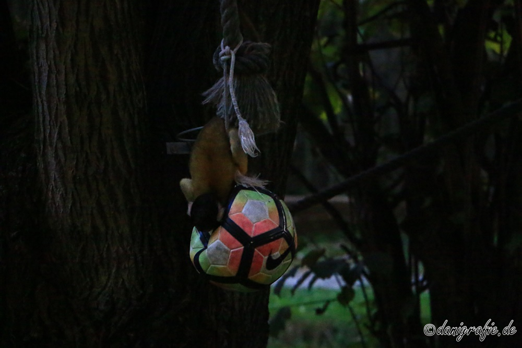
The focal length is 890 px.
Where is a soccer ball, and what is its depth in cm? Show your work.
Pixel: (246, 242)
Edge pixels: (210, 279), (285, 204)
Span in pixels = √((285 - 210)² + (279 - 204)²) = 106 px
Real span ≈ 20.7 cm
Depth = focal length × real span / span in pixels = 890 × 20.7 / 106 = 173.8 cm
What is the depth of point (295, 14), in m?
2.29
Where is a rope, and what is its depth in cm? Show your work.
Pixel: (230, 90)
Edge pixels: (222, 39), (250, 155)
Span in pixels = √((250 - 222)² + (155 - 39)²) = 119 px
Real span ≈ 23.5 cm
Depth = focal length × real span / span in pixels = 890 × 23.5 / 119 = 175.8 cm
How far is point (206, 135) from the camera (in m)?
1.86
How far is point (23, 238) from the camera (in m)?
2.11
